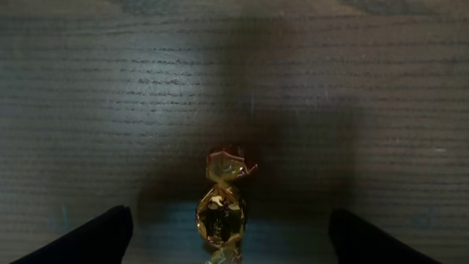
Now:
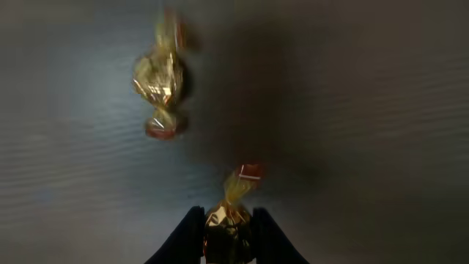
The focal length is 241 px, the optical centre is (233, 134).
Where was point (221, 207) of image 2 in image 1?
moved
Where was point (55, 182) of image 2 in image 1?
[432, 203]
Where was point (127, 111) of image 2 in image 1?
out of view
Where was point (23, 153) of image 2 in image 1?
[412, 165]
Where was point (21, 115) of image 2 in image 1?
[431, 121]
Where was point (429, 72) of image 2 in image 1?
out of view
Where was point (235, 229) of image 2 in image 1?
moved
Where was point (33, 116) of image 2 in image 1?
[443, 125]
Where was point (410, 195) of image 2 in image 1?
out of view
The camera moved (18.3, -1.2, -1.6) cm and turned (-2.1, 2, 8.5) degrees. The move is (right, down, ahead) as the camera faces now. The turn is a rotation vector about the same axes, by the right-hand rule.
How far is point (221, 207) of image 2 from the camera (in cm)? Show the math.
Match in image 1: it moved, so can't triangulate
Depth ≈ 8.5 cm
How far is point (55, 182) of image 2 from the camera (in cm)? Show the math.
Match in image 1: (432, 203)
Lens distortion: small
With the camera's turn undone = (432, 203) rotated by (2.1, -2, -8.5) degrees = (424, 163)
Shift in x = 424 - 55 = 369 px
Pixels from centre = 424 - 233 = 191 px
Depth = (focal length · move right - pixels from centre · move ahead) / shift = (241 · 18.3 - 191 · (-1.6)) / 369 = (4410.3 - (-305.6)) / 369 = 4715.9 / 369 = 12.8 cm
